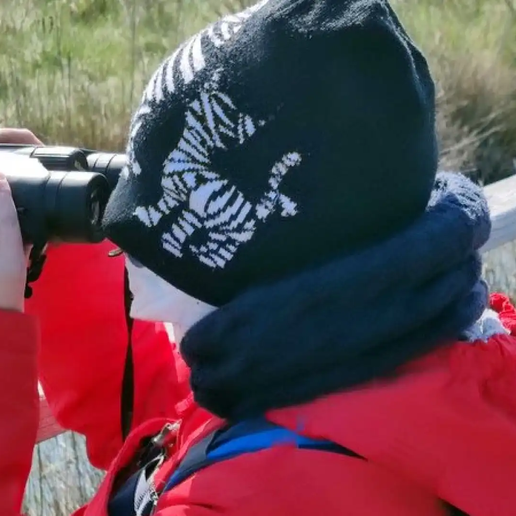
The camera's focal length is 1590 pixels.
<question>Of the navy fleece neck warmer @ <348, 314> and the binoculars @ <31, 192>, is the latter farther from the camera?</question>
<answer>Yes</answer>
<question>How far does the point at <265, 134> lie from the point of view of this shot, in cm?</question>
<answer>90.8</answer>
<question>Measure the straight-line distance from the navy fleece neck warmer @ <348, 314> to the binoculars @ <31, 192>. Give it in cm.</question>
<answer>24.4</answer>
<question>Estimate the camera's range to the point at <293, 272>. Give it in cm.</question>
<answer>91.7</answer>
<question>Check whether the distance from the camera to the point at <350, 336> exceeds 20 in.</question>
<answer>Yes</answer>
